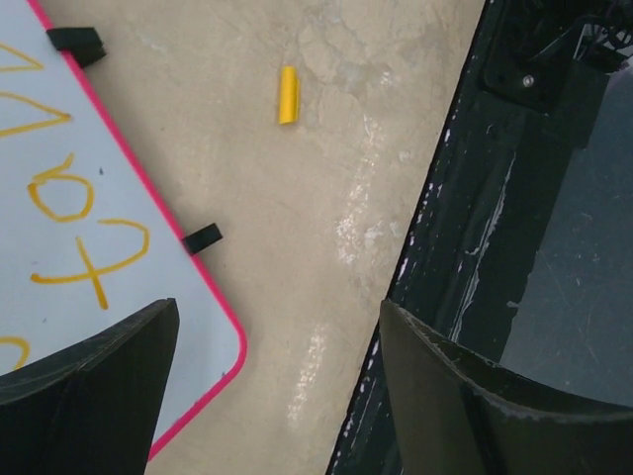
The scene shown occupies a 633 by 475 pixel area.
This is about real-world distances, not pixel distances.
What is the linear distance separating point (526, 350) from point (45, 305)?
36.7cm

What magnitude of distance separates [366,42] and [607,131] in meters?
0.225

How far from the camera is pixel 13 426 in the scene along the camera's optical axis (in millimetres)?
61

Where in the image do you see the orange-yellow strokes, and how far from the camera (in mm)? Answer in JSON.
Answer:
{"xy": [91, 195], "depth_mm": 254}

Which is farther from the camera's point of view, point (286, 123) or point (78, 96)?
point (286, 123)

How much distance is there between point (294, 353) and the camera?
1.107 ft

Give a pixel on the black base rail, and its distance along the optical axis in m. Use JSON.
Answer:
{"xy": [467, 247], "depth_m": 0.357}

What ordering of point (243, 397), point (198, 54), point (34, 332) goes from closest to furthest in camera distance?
point (34, 332) < point (198, 54) < point (243, 397)

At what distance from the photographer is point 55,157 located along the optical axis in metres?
0.245

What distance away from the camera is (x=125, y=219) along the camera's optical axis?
0.869ft

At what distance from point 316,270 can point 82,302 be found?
0.167 m

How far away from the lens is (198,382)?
273mm

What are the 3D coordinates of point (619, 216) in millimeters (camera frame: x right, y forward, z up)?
(268, 383, 19)

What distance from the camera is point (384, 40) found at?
33.5 cm

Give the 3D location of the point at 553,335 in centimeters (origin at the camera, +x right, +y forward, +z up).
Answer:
(20.7, 37.8, -8.6)

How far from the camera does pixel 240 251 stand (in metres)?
0.322

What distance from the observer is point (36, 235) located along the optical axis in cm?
23.0

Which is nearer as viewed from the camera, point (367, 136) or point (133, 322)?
point (133, 322)

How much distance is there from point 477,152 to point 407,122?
2.52 inches
